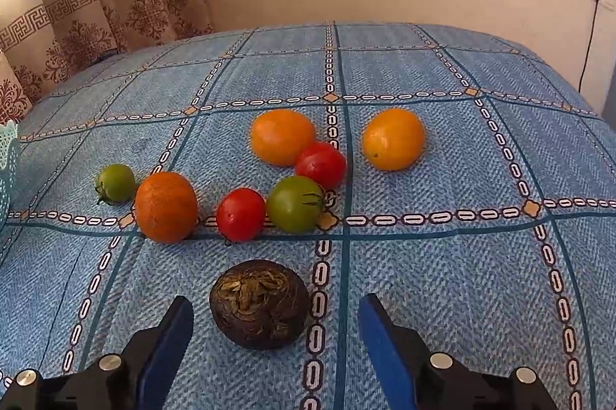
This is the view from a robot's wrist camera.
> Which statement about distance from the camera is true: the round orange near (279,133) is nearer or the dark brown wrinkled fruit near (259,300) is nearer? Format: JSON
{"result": "the dark brown wrinkled fruit is nearer"}
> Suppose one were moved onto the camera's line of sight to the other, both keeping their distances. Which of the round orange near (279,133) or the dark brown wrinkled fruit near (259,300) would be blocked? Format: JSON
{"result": "the round orange"}
